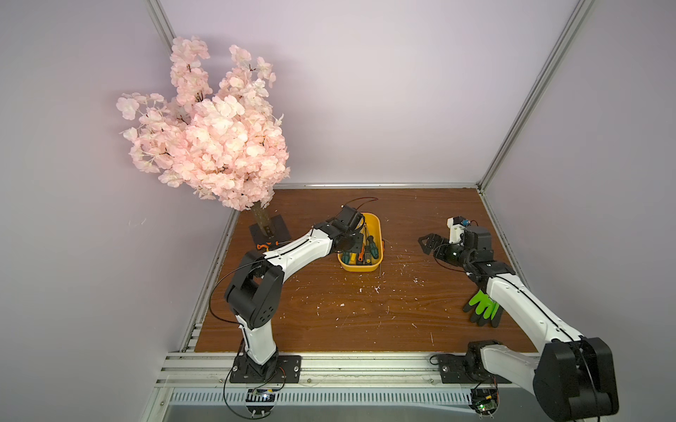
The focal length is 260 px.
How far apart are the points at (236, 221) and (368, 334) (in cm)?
72.1
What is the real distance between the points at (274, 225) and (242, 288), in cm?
59.1
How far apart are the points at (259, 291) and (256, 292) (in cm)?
0.6
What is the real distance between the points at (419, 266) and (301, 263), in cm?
55.8
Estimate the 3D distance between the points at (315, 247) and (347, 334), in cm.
38.8
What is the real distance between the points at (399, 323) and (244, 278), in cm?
55.9
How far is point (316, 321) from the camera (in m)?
0.847
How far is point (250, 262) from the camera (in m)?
0.489
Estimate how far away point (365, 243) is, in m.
1.020
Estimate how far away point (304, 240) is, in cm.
59.4
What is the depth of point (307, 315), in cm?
85.5
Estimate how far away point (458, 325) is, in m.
0.829
